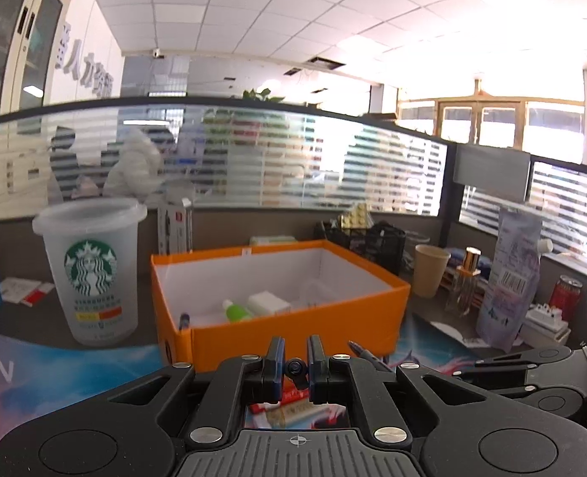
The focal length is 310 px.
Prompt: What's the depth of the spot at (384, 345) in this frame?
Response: approximately 15.0 in

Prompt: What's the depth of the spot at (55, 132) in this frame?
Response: approximately 17.8 in

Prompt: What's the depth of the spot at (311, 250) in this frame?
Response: approximately 20.6 in

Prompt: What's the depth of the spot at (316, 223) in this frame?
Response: approximately 26.8 in

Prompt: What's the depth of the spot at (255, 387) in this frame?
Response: approximately 3.5 in

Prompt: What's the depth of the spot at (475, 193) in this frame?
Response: approximately 28.7 in

